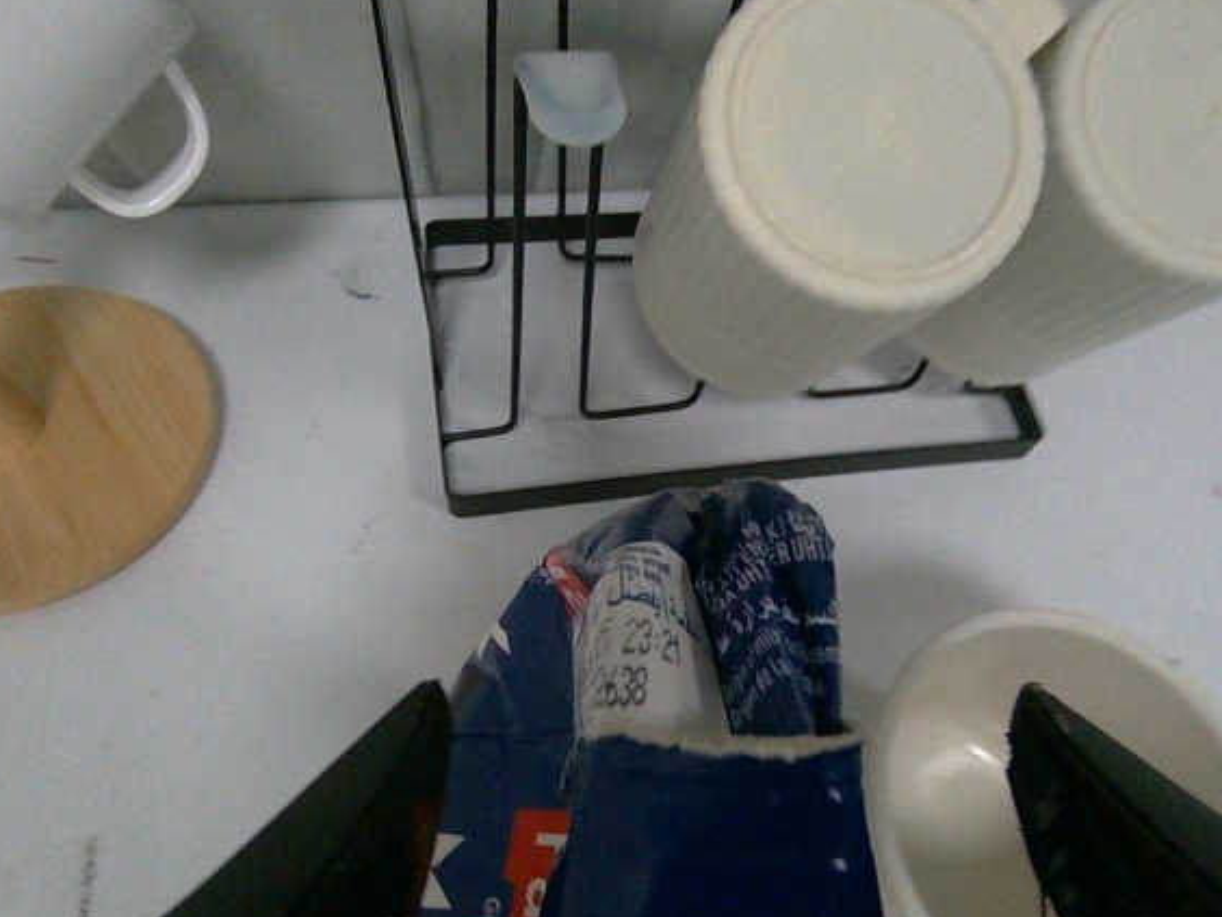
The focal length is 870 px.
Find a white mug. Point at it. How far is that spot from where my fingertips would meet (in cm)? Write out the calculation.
Where the fingertips would meet: at (711, 690), depth ≈ 10.2 cm
White mug: at (854, 170), depth ≈ 17.3 cm
Ahead = object depth − fingertip depth = 17.3 − 10.2 = 7.1 cm
Right of the fingertips ≈ 3.5 cm
Down from the fingertips ≈ -8.9 cm
Straight-line distance = √(ahead² + right² + down²) = √(7.1² + 3.5² + (-8.9)²) = 11.9 cm
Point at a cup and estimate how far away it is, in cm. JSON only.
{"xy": [55, 55], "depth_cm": 18.9}
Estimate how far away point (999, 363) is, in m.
0.255
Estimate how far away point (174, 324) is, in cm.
30.7
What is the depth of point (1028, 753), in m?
0.094
